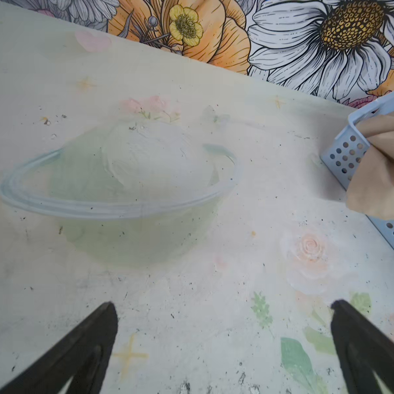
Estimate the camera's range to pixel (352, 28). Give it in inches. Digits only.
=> 13.8
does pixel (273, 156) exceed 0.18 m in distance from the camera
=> Yep
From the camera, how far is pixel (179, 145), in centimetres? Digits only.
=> 32.2
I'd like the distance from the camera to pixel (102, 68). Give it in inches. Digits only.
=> 14.0
